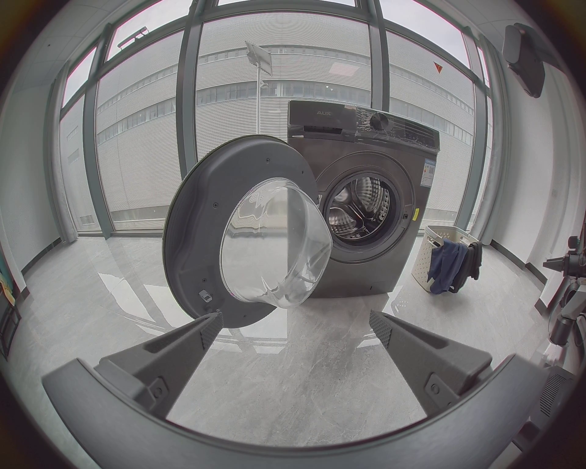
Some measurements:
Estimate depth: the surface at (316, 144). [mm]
around 452 millimetres
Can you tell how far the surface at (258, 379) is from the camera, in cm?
around 42.7 centimetres
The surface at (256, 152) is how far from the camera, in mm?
around 246 millimetres
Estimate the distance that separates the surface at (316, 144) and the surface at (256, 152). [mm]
around 284 millimetres
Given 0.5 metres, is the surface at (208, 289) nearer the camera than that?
yes
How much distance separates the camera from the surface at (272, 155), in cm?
around 27.7 centimetres
